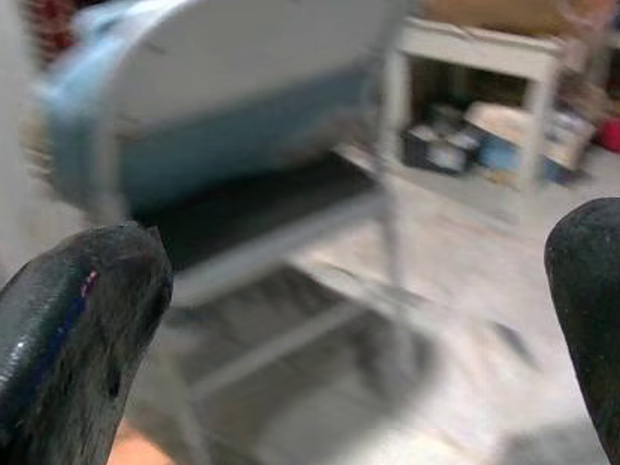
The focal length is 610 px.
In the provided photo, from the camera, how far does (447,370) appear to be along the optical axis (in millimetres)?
1100

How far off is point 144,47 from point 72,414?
0.544 metres

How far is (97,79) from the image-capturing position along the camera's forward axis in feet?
1.953

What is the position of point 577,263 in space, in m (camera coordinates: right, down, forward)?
(0.039, 0.005, 0.088)

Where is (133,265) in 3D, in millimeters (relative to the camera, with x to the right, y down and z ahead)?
(-24, 4, 83)

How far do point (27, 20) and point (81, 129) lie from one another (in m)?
0.361

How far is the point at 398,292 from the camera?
1020 millimetres

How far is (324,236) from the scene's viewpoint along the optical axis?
33.74 inches

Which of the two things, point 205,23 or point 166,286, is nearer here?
point 166,286

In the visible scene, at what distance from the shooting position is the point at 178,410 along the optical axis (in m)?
0.833

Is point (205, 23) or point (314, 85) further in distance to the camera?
point (314, 85)

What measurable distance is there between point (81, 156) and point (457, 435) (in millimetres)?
721

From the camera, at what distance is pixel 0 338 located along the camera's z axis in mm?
62

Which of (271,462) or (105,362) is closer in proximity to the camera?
(105,362)

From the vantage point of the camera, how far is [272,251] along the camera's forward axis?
0.814 m

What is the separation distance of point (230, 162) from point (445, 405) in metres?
0.556

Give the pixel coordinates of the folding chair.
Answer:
[230,109]

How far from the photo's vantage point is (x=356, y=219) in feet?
2.880
